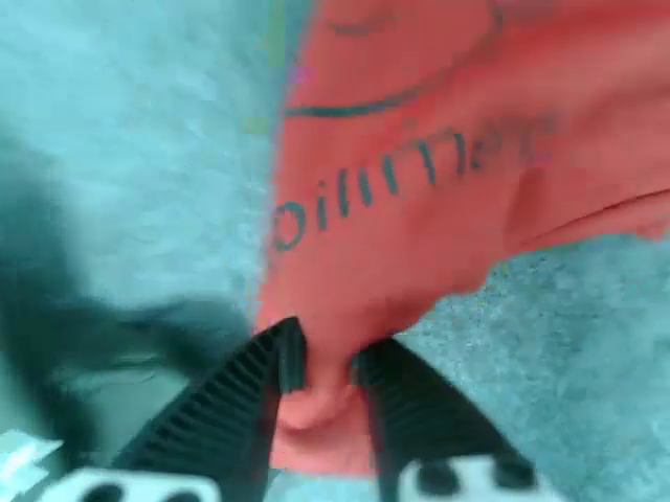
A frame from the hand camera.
### How far from the camera would you say pixel (45, 86) is?
(1) 4.5 in
(2) 1.9 in
(3) 7.0 in
(4) 3.0 in
3

### How far from the camera would you say pixel (562, 403) is?
(1) 11.3 in
(2) 5.7 in
(3) 15.9 in
(4) 8.0 in
4

### How far from the camera would you say pixel (106, 362) is?
(1) 8.0 in
(2) 4.6 in
1

### How far from the camera would you say pixel (147, 100) is?
(1) 15.4 in
(2) 10.3 in
(3) 7.0 in
3

